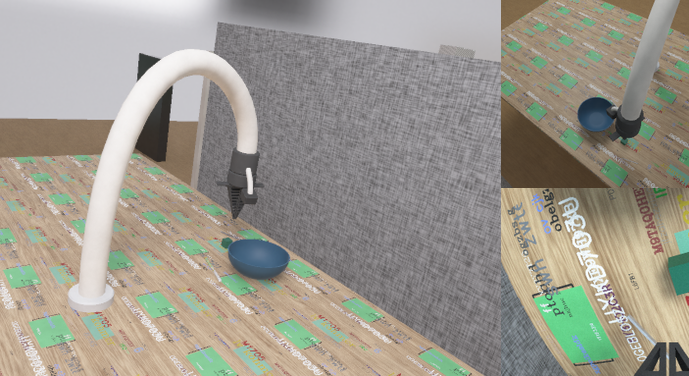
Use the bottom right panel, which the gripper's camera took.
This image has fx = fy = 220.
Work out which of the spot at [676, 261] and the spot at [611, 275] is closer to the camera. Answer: spot at [676, 261]
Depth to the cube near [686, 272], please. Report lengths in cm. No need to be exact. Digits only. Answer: 14
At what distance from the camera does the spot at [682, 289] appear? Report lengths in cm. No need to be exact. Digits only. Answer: 14
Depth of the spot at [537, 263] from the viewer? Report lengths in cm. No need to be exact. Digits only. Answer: 20
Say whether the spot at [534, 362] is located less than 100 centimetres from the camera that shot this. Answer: Yep.
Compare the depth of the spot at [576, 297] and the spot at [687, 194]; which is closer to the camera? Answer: spot at [687, 194]
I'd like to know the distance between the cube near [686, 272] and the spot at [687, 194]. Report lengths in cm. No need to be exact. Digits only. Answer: 6
